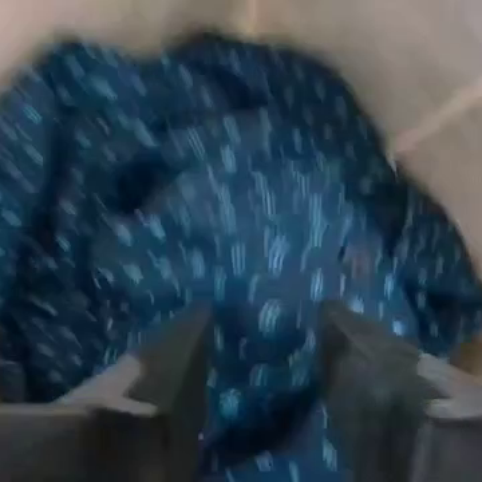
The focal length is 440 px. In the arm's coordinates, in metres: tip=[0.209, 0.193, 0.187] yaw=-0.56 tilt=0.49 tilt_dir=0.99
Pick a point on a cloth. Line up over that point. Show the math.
Cloth: pixel (259, 315)
Spot straight below the gripper: (249, 313)
Gap right in the image ~ 0.004 m
Gap up in the image ~ -0.001 m
Image right, in the arm's axes = (cos(yaw), sin(yaw)) = (cos(-0.56), sin(-0.56)) = (0.847, -0.531)
Image up, in the arm's axes = (-sin(yaw), cos(yaw)) = (0.531, 0.847)
Move = gap right * image right + gap up * image up = 0.004 * (0.847, -0.531) + (-0.001) * (0.531, 0.847) = (0.003, -0.003) m
New position = tip + move = (0.209, 0.193) + (0.003, -0.003) = (0.212, 0.190) m
Length of the move = sqrt(0.003**2 + (-0.003)**2) = 0.004 m
Lined up before moving (within 0.02 m)? 0.004 < 0.02, so yes
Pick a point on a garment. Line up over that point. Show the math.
Garment: pixel (265, 362)
Spot straight below the gripper: (249, 313)
Gap right in the image ~ 0.008 m
Gap up in the image ~ -0.022 m
Image right, in the arm's axes = (cos(yaw), sin(yaw)) = (cos(-0.56), sin(-0.56)) = (0.847, -0.531)
Image up, in the arm's axes = (-sin(yaw), cos(yaw)) = (0.531, 0.847)
Move = gap right * image right + gap up * image up = 0.008 * (0.847, -0.531) + (-0.022) * (0.531, 0.847) = (-0.005, -0.023) m
New position = tip + move = (0.209, 0.193) + (-0.005, -0.023) = (0.204, 0.170) m
Length of the move = sqrt((-0.005)**2 + (-0.023)**2) = 0.024 m
Lined up before moving (within 0.02 m)? 0.024 >= 0.02, so no
